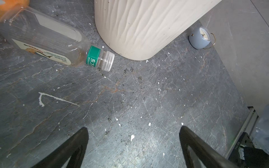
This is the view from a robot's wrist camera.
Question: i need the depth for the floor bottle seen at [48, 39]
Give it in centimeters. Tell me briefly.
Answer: Maybe 15.1cm.

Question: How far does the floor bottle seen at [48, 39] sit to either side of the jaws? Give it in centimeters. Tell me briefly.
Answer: 13.7cm left to line up with the floor bottle seen at [48, 39].

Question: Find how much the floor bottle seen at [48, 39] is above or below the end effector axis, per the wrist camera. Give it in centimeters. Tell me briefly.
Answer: 7.4cm up in the wrist view.

